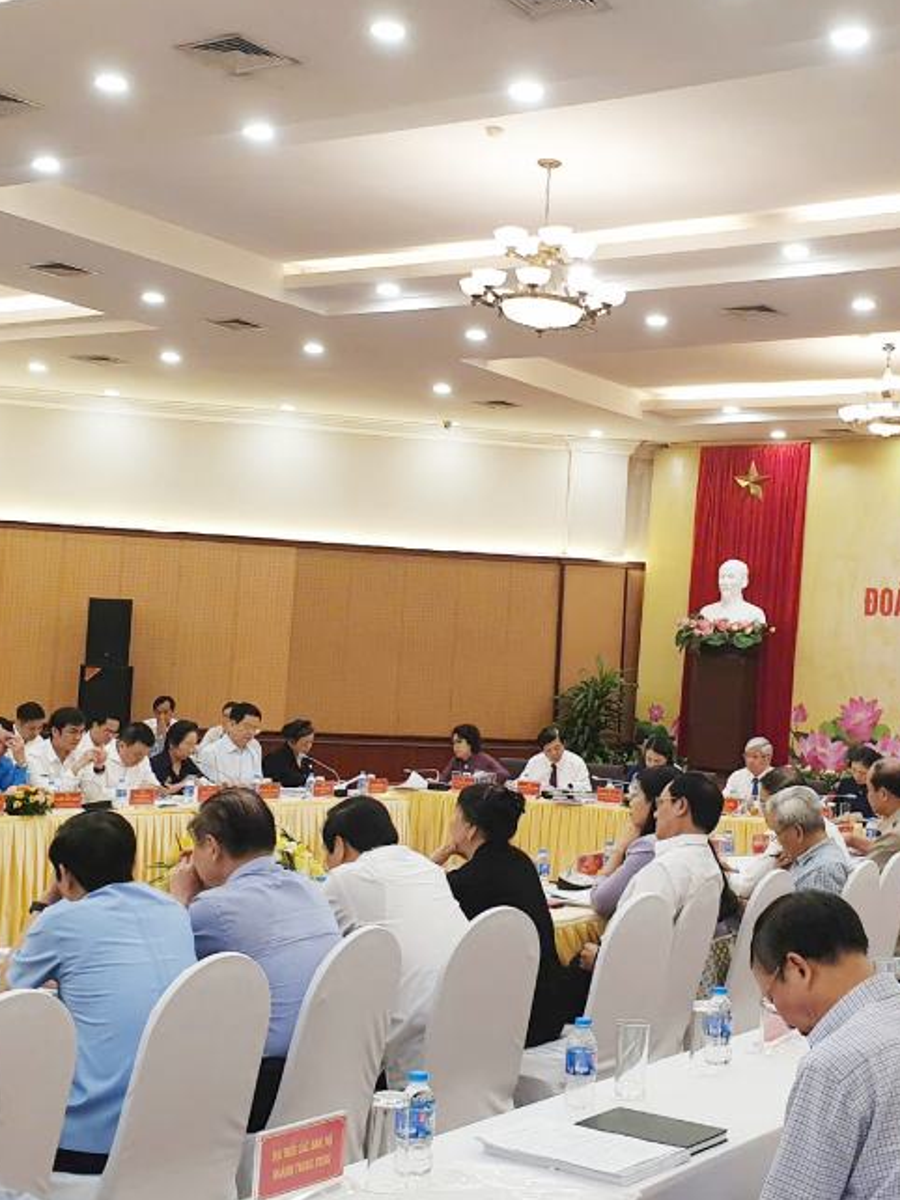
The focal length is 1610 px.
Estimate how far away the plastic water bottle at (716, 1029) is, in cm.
361.7
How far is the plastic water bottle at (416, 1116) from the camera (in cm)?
270.5
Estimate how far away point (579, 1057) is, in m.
3.69
